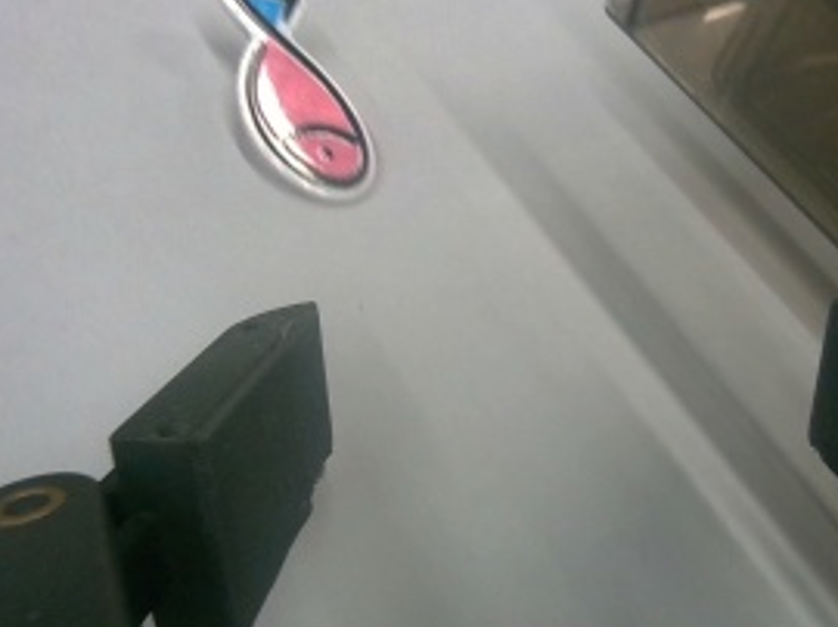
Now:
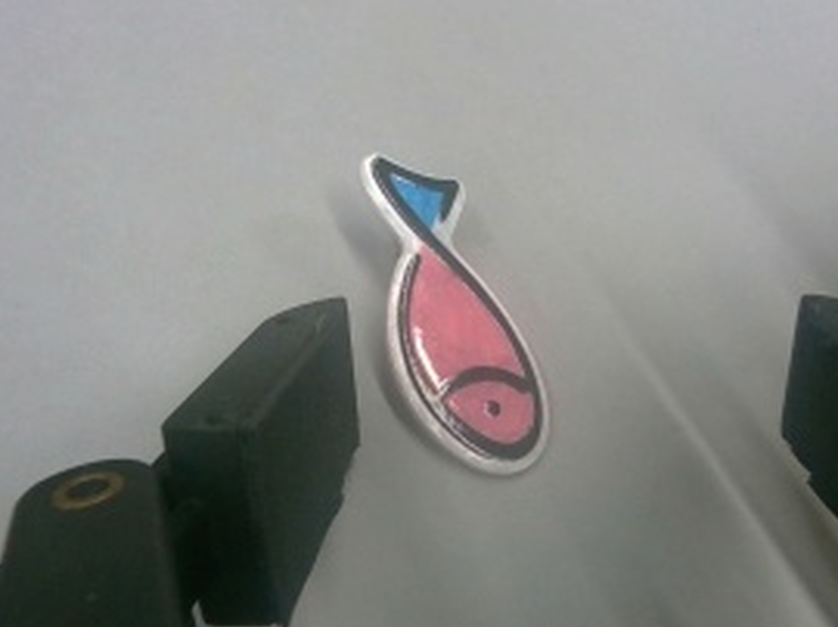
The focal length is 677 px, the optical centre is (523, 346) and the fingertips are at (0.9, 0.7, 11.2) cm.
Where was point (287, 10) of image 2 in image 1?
out of view
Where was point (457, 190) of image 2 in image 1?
[298, 0]
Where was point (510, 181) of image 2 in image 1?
[353, 11]
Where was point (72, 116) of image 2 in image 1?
out of view
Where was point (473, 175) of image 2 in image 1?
[317, 0]
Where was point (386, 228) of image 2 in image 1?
[237, 24]
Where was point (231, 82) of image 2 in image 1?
out of view
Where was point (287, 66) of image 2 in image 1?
out of view
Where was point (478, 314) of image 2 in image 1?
[314, 87]
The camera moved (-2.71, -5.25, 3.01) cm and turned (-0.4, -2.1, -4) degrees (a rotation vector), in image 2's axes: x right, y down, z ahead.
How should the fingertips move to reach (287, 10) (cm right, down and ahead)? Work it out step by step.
Same point in image 1: out of view, so can't triangulate
Depth by eye ≈ 14.5 cm
Right of the camera = (x − centre x) × depth / focal length = (287 − 523) × 14.5 / 677 = -5.1 cm
Down from the camera = (y − centre y) × depth / focal length = (10 − 346) × 14.5 / 677 = -7.2 cm
Offset = (right, down, depth) − fingertips = (-5.1, -7.2, 14.5) − (0.9, 0.7, 11.2) = (-6.0, -7.9, 3.3) cm
Between the fingers? no
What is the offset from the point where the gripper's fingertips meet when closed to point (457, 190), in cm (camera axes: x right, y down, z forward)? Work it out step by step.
Same point in image 1: (298, 0)
Lens distortion: small
With the camera's turn undone = (298, 0) rotated by (0.4, 2.1, 4) degrees = (349, -16)
Shift in y = -16 − 190 = -206 px
Pixels from centre = -16 − 346 = -362 px
Depth = (focal length × move down − pixels from centre × move ahead) / shift = (677 × (-5.25) − (-362) × 3.01) / (-206) = (-3554.25 − (-1089.62)) / (-206) = -2464.63 / (-206) = 12.0 cm
Right of the camera = (x − centre x) × depth / focal length = (457 − 523) × 12.0 / 677 = -1.2 cm
Down from the camera = (y − centre y) × depth / focal length = (190 − 346) × 12.0 / 677 = -2.8 cm
Offset = (right, down, depth) − fingertips = (-1.2, -2.8, 12.0) − (0.9, 0.7, 11.2) = (-2.1, -3.5, 0.8) cm
Between the fingers? no
